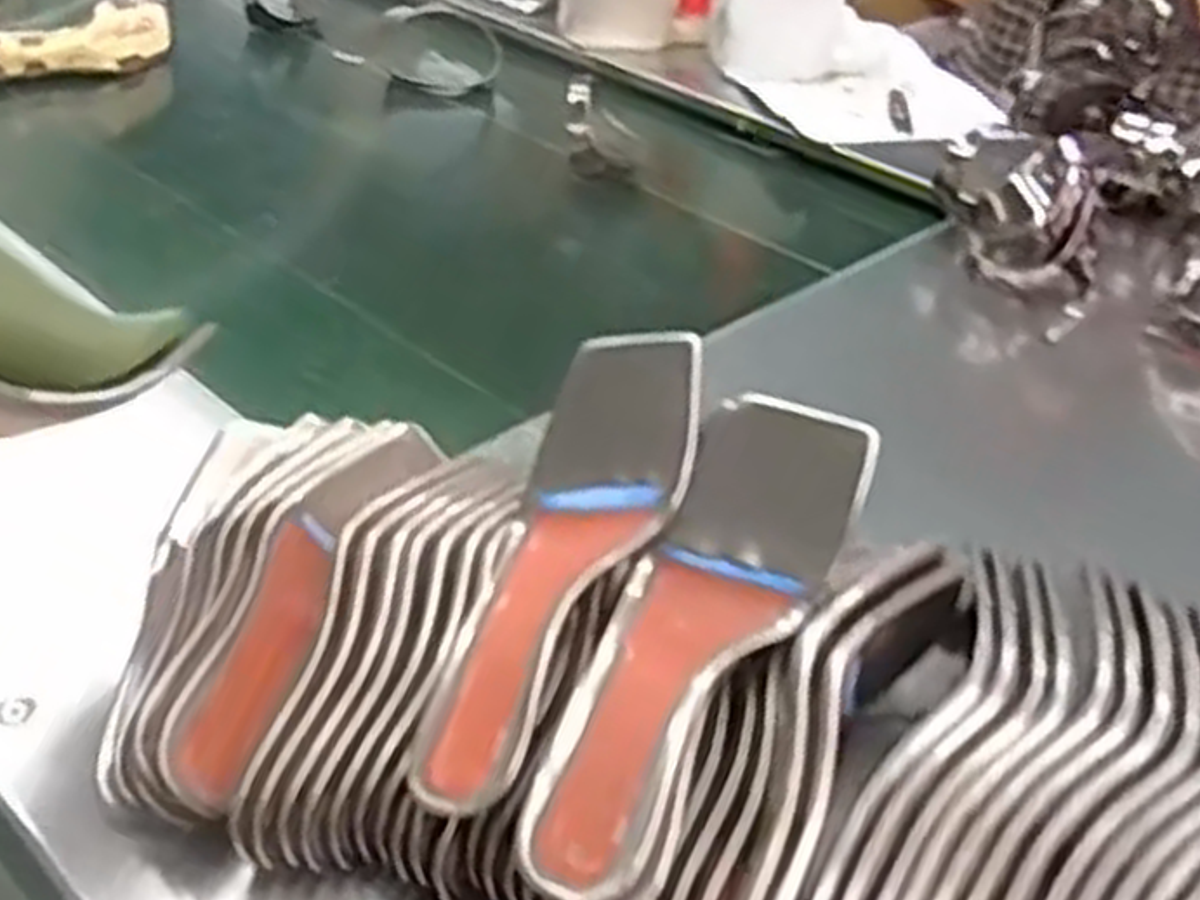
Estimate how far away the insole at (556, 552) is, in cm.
58.6
